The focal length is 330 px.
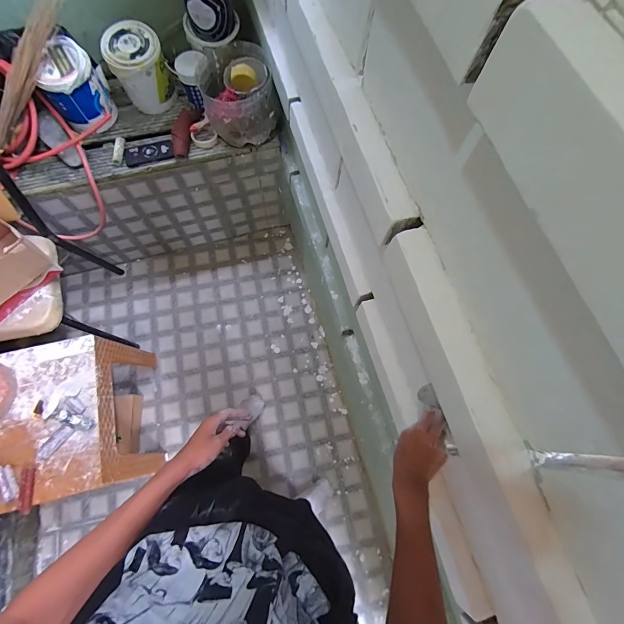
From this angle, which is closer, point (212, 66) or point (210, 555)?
point (210, 555)

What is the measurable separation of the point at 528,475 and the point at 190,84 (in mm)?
1324

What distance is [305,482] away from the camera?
1.351 meters

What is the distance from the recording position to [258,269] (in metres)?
1.623

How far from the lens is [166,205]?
1310 mm

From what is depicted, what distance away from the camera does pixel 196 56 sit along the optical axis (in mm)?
1052

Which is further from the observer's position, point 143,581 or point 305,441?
point 305,441

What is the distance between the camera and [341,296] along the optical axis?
1051 mm

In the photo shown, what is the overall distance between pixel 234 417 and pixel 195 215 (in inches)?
40.46

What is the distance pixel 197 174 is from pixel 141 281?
0.644m

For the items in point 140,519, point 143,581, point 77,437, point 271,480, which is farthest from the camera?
point 271,480

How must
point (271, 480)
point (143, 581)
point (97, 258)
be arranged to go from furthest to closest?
point (97, 258)
point (271, 480)
point (143, 581)

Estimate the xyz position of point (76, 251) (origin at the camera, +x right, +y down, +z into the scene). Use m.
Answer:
(-0.991, -0.255, 1.398)

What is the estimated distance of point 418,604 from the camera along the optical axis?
40.9 cm

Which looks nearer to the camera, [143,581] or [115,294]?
[143,581]

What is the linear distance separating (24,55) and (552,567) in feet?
5.052

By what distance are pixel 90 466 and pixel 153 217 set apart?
0.929 m

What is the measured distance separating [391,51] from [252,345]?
123.7 centimetres

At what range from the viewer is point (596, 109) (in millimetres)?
189

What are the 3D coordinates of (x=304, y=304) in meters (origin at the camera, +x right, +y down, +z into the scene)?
(-0.038, -0.038, 1.586)

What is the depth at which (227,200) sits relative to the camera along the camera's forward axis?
140.6 cm

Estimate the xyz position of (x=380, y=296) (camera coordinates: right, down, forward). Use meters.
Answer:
(0.151, -0.034, 0.733)

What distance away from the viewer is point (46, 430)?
94.4 centimetres
